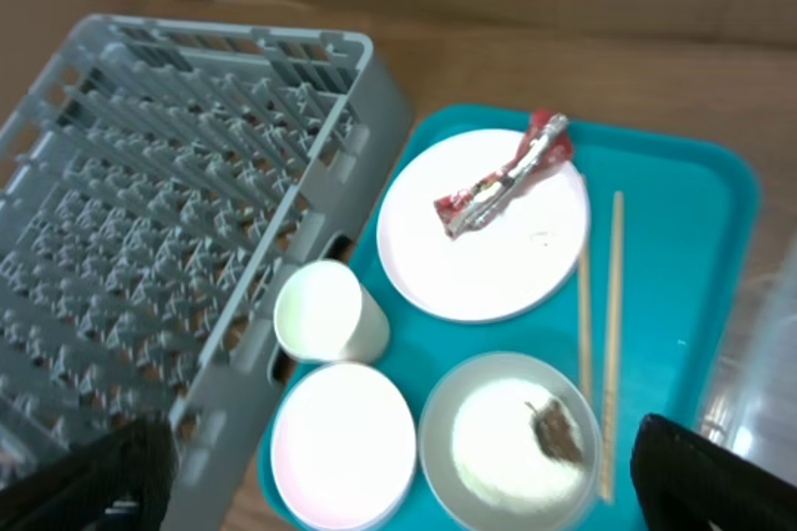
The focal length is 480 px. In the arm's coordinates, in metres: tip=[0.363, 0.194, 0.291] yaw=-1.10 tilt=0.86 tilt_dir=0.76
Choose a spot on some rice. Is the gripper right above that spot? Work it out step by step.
Rice: pixel (521, 481)
Going straight down, the gripper lands at: (527, 453)
Error right in the image ≈ -0.006 m
Error up in the image ≈ -0.019 m
Image right, in the arm's axes = (cos(yaw), sin(yaw)) = (cos(-1.10), sin(-1.10)) = (0.454, -0.891)
Image up, in the arm's axes = (-sin(yaw), cos(yaw)) = (0.891, 0.454)
Move = error right · image right + error up · image up = -0.006 · (0.454, -0.891) + (-0.019) · (0.891, 0.454) = (-0.020, -0.003) m
New position = tip + move = (0.363, 0.194) + (-0.020, -0.003) = (0.343, 0.191) m
Length of the move = √((-0.020)² + (-0.003)²) = 0.02022 m
Lined up (within 0.02 m)? 0.02022 ≥ 0.02, so no
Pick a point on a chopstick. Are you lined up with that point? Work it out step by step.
Chopstick: pixel (614, 304)
Going straight down, the gripper lands at: (527, 453)
Error right in the image ≈ 0.075 m
Error up in the image ≈ 0.107 m
Image right, in the arm's axes = (cos(yaw), sin(yaw)) = (cos(-1.10), sin(-1.10)) = (0.454, -0.891)
Image up, in the arm's axes = (-sin(yaw), cos(yaw)) = (0.891, 0.454)
Move = error right · image right + error up · image up = 0.075 · (0.454, -0.891) + 0.107 · (0.891, 0.454) = (0.129, -0.018) m
New position = tip + move = (0.363, 0.194) + (0.129, -0.018) = (0.492, 0.176) m
Length of the move = √(0.129² + (-0.018)²) = 0.130 m
Lined up (within 0.02 m)? 0.130 ≥ 0.02, so no
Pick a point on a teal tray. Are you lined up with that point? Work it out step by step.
Teal tray: pixel (687, 183)
Going straight down, the gripper lands at: (527, 453)
Error right in the image ≈ 0.144 m
Error up in the image ≈ 0.203 m
Image right, in the arm's axes = (cos(yaw), sin(yaw)) = (cos(-1.10), sin(-1.10)) = (0.454, -0.891)
Image up, in the arm's axes = (-sin(yaw), cos(yaw)) = (0.891, 0.454)
Move = error right · image right + error up · image up = 0.144 · (0.454, -0.891) + 0.203 · (0.891, 0.454) = (0.246, -0.036) m
New position = tip + move = (0.363, 0.194) + (0.246, -0.036) = (0.609, 0.158) m
Length of the move = √(0.246² + (-0.036)²) = 0.249 m
Lined up (within 0.02 m)? 0.249 ≥ 0.02, so no
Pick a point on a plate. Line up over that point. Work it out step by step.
Plate: pixel (475, 278)
Going straight down, the gripper lands at: (527, 453)
Error right in the image ≈ -0.031 m
Error up in the image ≈ 0.140 m
Image right, in the arm's axes = (cos(yaw), sin(yaw)) = (cos(-1.10), sin(-1.10)) = (0.454, -0.891)
Image up, in the arm's axes = (-sin(yaw), cos(yaw)) = (0.891, 0.454)
Move = error right · image right + error up · image up = -0.031 · (0.454, -0.891) + 0.140 · (0.891, 0.454) = (0.111, 0.091) m
New position = tip + move = (0.363, 0.194) + (0.111, 0.091) = (0.474, 0.285) m
Length of the move = √(0.111² + 0.091²) = 0.144 m
Lined up before the move (within 0.02 m)? 0.144 ≥ 0.02, so no
